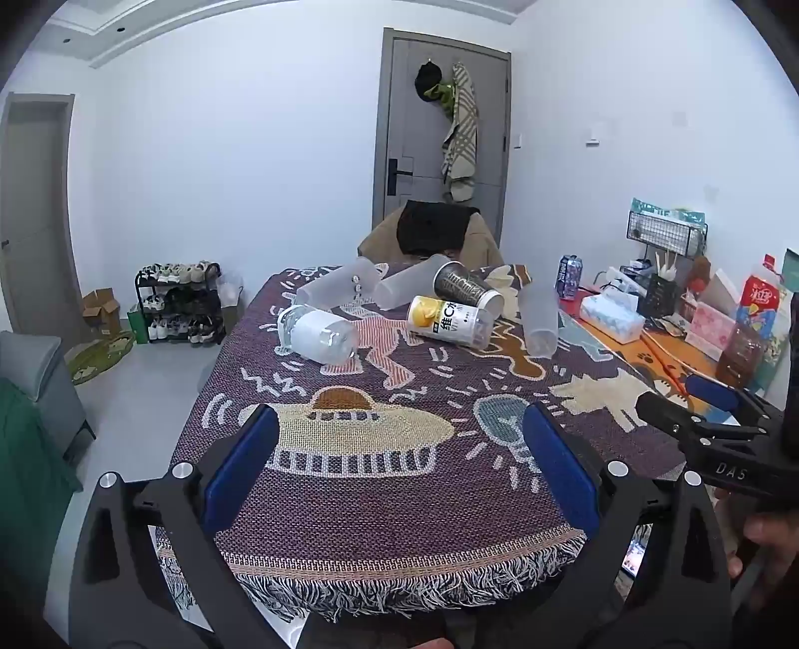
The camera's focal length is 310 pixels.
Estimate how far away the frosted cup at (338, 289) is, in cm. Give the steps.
Physical size ≈ 6.8 cm
Endpoints: (329, 272), (345, 303)
Size in the image = √((345 − 329)² + (303 − 272)²) = 35 px
Depth = focal length × physical size ÷ size in the image = 310 × 6.8 ÷ 35 = 60.2 cm
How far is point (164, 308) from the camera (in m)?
1.61
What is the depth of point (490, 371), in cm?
42.6
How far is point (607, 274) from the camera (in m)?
0.86
